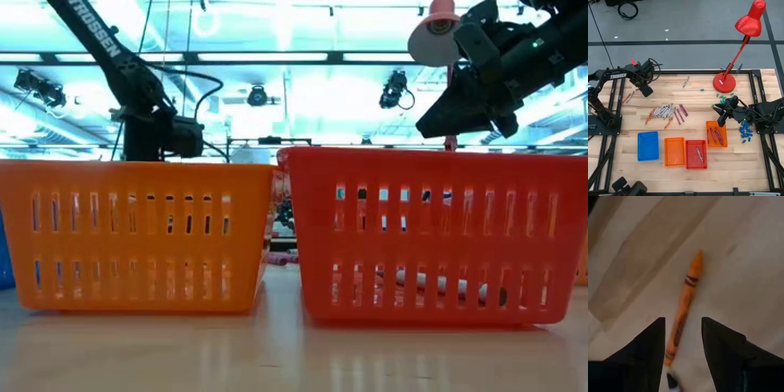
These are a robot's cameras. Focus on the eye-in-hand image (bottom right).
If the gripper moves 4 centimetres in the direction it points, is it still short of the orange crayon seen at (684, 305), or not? No
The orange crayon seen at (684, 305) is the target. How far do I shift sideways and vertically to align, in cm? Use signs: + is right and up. 0.0, 0.6
